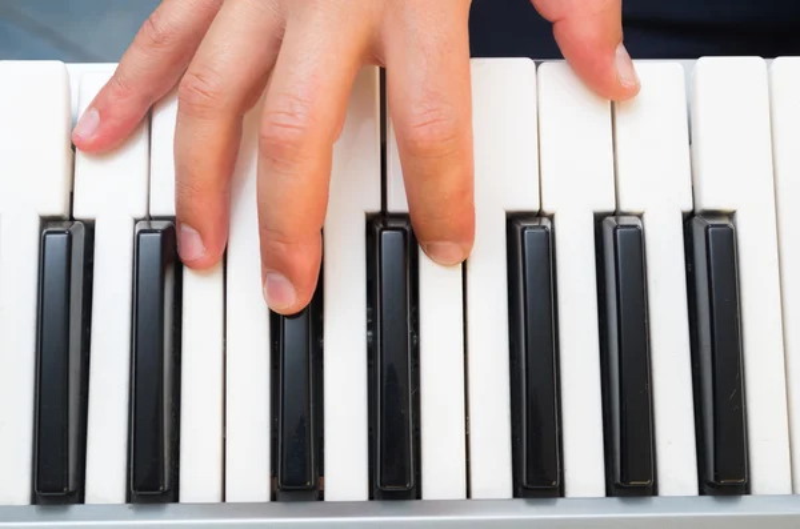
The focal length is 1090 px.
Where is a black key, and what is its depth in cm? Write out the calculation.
Pixel: (156, 365)
Opposite edges: (154, 501), (156, 221)
Span in the image = sqrt((156 - 154)^2 + (501 - 221)^2) = 280 px
Actual span ≈ 8.5 cm
Depth = focal length * actual span / span in the image = 1090 * 8.5 / 280 = 33.1 cm
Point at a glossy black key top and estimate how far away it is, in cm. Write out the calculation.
Pixel: (394, 359)
Opposite edges: (391, 217), (396, 497)
Span in the image = sqrt((396 - 391)^2 + (497 - 217)^2) = 280 px
Actual span ≈ 8.5 cm
Depth = focal length * actual span / span in the image = 1090 * 8.5 / 280 = 33.1 cm
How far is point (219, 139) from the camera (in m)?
0.335
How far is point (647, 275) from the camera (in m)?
0.338
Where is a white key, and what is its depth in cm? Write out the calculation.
Pixel: (488, 255)
Opposite edges: (484, 495), (508, 59)
Span in the image = sqrt((508 - 484)^2 + (495 - 59)^2) = 437 px
Actual span ≈ 13.6 cm
Depth = focal length * actual span / span in the image = 1090 * 13.6 / 437 = 33.9 cm
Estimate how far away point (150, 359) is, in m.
0.329
